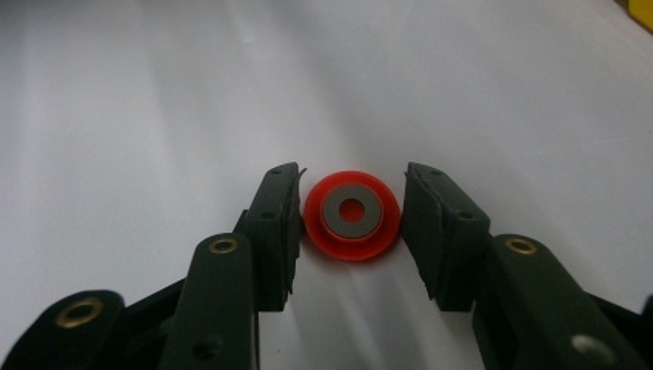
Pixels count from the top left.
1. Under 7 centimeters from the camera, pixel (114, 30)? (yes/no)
no
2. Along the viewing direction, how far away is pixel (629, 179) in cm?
~11.5 centimeters
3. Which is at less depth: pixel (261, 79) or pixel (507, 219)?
pixel (507, 219)
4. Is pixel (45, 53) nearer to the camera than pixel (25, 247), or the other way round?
pixel (25, 247)
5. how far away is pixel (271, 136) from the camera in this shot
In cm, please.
~12.4 centimeters
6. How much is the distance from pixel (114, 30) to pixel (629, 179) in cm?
~21.3 centimeters
